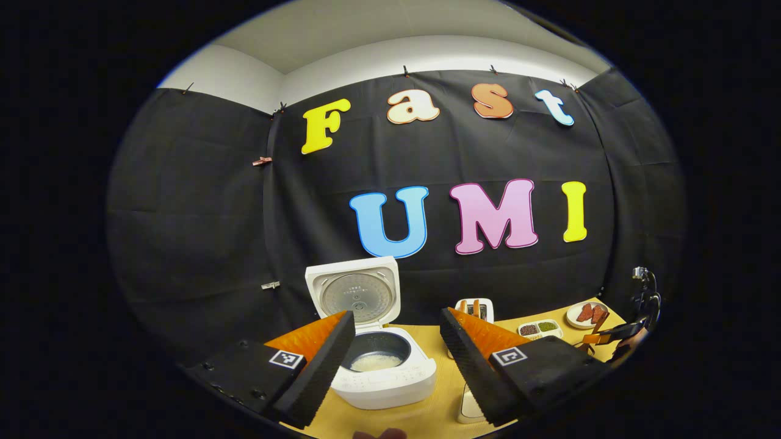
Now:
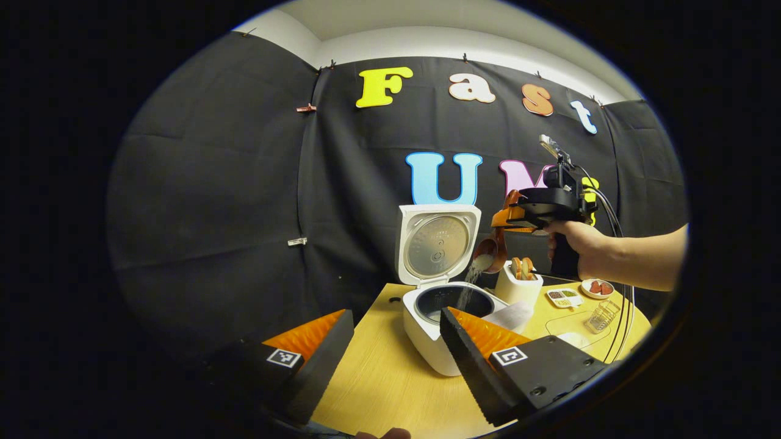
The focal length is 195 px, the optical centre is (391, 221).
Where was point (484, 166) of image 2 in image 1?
[432, 197]
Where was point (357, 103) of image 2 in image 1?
[302, 150]
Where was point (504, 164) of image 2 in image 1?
[455, 191]
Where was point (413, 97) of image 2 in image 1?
[351, 133]
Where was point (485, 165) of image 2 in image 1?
[434, 196]
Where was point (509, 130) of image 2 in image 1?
[458, 147]
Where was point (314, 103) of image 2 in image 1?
[269, 153]
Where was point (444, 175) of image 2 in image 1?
[389, 215]
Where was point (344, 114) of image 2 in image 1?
[294, 162]
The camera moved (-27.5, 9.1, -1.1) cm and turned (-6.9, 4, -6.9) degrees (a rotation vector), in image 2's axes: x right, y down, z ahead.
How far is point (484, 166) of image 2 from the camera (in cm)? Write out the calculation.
In image 1: (432, 197)
Lens distortion: too large to triangulate
Depth by eye ≈ 73.7 cm
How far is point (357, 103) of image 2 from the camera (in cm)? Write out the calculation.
In image 1: (302, 150)
Lens distortion: too large to triangulate
Depth by eye ≈ 76.8 cm
